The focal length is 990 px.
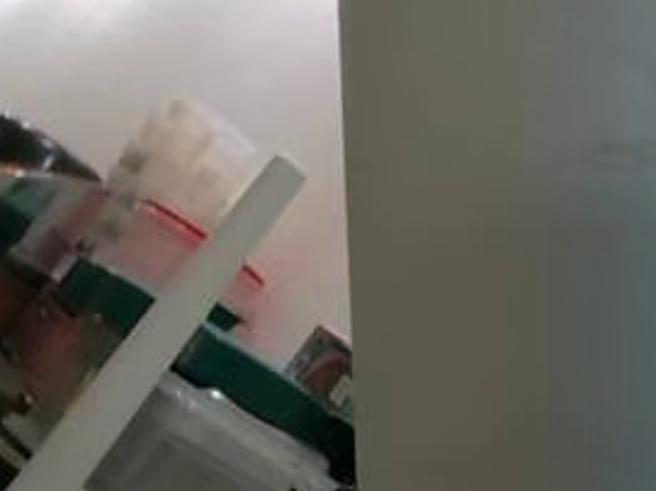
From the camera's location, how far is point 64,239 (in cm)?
133.9

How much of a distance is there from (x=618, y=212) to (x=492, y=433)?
0.014m

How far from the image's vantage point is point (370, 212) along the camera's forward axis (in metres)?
0.062

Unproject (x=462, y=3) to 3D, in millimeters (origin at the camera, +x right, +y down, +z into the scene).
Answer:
(8, -14, 59)

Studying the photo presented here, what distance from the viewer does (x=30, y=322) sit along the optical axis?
4.104 feet

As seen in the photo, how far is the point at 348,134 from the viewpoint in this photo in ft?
0.214

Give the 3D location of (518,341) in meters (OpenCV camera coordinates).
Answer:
(0.011, 0.005, 0.055)

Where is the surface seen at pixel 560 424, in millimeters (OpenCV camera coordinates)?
(13, 10, 53)

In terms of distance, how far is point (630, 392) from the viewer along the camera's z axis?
0.053 meters

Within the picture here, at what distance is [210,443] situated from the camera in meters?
0.959

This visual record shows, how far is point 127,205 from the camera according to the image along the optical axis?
142.9 centimetres

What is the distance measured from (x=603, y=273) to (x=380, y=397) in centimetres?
1.6

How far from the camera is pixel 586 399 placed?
2.10 inches

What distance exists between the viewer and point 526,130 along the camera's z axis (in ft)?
0.184
